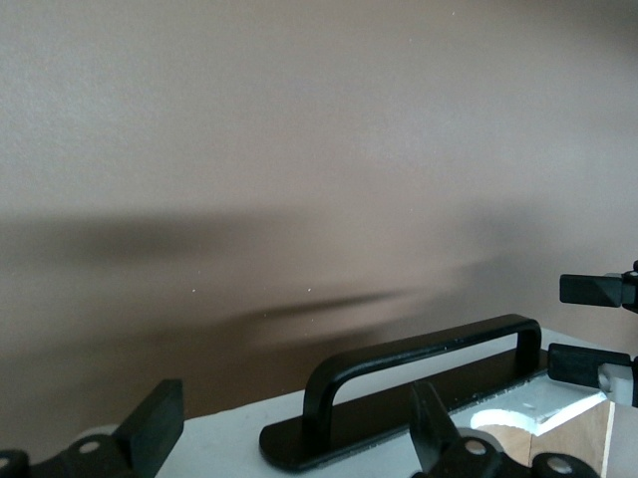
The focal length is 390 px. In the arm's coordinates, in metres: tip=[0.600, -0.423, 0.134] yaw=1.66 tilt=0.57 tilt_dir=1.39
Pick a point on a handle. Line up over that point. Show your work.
Handle: at (346, 365)
Spot straight below the gripper: (204, 291)
Offset right in the picture: about 0.024 m
Offset up in the picture: about 0.003 m
Picture right, in the arm's axes = (cos(yaw), sin(yaw)) = (cos(1.66), sin(1.66)) = (-0.089, 0.996)
Picture up, in the arm's axes = (-sin(yaw), cos(yaw)) = (-0.996, -0.089)
Move = offset right * picture right + offset up * picture up = 0.024 * (-0.089, 0.996) + 0.003 * (-0.996, -0.089) = (-0.005, 0.024) m
New position = tip + move = (0.600, -0.423) + (-0.005, 0.024) = (0.595, -0.399) m
Distance to move = sqrt((-0.005)^2 + 0.024^2) = 0.025 m
Lined up to begin with (within 0.02 m)? 0.025 >= 0.02, so no
